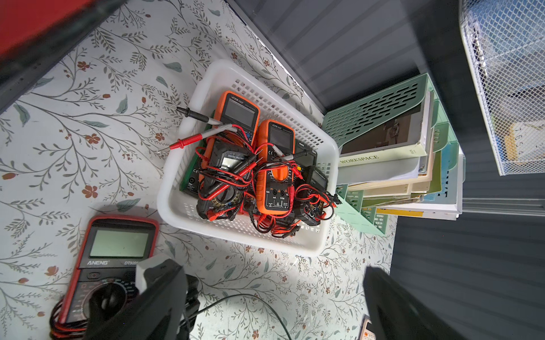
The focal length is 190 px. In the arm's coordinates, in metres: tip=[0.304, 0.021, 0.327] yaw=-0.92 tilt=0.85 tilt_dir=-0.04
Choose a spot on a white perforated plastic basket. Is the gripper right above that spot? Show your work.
White perforated plastic basket: pixel (226, 77)
Going straight down, the gripper lands at: (183, 228)
Gap right in the picture: about 0.058 m
Gap up in the picture: about 0.238 m
Picture right, in the arm's axes = (cos(yaw), sin(yaw)) = (cos(-0.92), sin(-0.92)) = (0.606, -0.796)
Picture up, in the arm's axes = (-sin(yaw), cos(yaw)) = (0.796, 0.606)
Move = gap right * picture right + gap up * picture up = 0.058 * (0.606, -0.796) + 0.238 * (0.796, 0.606) = (0.225, 0.098) m
Goal = tip + move = (0.304, 0.021) + (0.225, 0.098) = (0.529, 0.119) m
Length of the move = sqrt(0.225^2 + 0.098^2) = 0.245 m
Lined up (within 0.02 m)? 0.245 >= 0.02, so no
